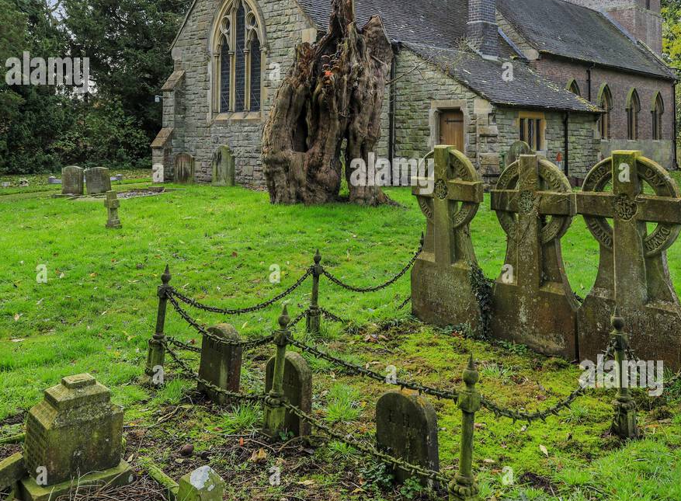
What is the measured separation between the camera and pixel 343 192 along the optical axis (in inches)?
598

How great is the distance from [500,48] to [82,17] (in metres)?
20.4

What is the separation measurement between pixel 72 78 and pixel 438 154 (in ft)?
90.6

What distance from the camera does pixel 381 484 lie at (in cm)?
398

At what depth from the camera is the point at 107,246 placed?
1066 centimetres

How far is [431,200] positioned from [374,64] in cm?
790

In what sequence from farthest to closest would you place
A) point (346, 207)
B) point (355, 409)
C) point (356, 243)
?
point (346, 207), point (356, 243), point (355, 409)

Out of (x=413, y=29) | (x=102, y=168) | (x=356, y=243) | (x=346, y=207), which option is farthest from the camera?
(x=413, y=29)

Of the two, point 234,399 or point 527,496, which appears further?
point 234,399

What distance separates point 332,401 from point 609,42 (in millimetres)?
30466

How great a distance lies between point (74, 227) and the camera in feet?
40.1

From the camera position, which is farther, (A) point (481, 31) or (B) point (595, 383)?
(A) point (481, 31)

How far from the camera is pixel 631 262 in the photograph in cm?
531

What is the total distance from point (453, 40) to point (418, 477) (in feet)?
66.0

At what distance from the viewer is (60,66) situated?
98.2ft

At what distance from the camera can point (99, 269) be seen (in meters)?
9.42

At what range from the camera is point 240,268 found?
9.65 metres

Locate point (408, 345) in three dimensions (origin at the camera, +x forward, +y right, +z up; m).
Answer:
(6.63, 0.73, -1.01)

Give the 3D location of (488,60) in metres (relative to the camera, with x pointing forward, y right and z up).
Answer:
(21.24, 5.31, 6.78)

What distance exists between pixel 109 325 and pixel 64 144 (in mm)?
22910

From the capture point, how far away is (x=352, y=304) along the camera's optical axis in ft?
25.9

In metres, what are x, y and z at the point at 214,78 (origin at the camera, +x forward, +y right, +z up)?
(21.20, -4.29, 5.91)

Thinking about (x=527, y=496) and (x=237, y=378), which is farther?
(x=237, y=378)
